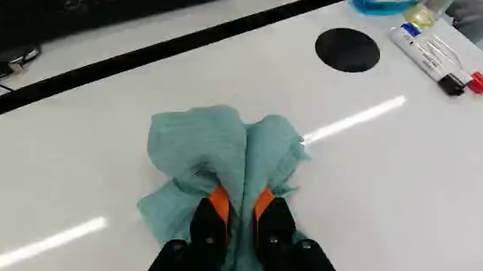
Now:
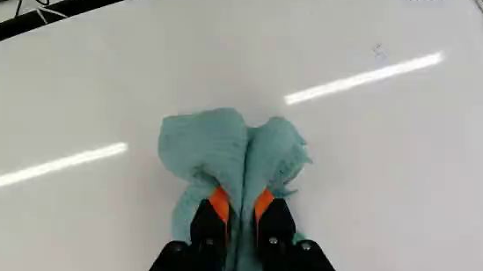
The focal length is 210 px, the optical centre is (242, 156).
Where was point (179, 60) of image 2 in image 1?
[64, 177]
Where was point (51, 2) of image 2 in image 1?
out of view
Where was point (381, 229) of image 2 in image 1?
out of view
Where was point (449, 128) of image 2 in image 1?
[429, 229]
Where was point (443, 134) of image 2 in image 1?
[424, 239]
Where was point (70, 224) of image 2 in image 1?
out of view
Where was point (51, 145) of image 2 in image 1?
out of view
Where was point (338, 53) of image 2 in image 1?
hidden
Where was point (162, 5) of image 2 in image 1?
[57, 111]
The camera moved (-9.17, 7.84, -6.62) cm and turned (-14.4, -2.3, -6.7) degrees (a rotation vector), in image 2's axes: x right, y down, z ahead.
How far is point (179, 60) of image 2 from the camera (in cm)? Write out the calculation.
Same point in image 1: (64, 177)
Lens distortion: small
Corrected for the turn = (64, 177) rotated by (14.4, 2.3, 6.7) degrees = (77, 104)
Shift in x = 77 - 179 = -102 px
Pixels from centre = 77 - 242 = -165 px
Depth = (focal length * move right - pixels from centre * move ahead) / shift = (210 * (-9.17) - (-165) * (-6.62)) / (-102) = (-1925.7 - 1092.3) / (-102) = -3018 / (-102) = 29.6 cm
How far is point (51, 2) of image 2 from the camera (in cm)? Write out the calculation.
Same point in image 1: out of view, so can't triangulate
Estimated depth ≈ 30.5 cm
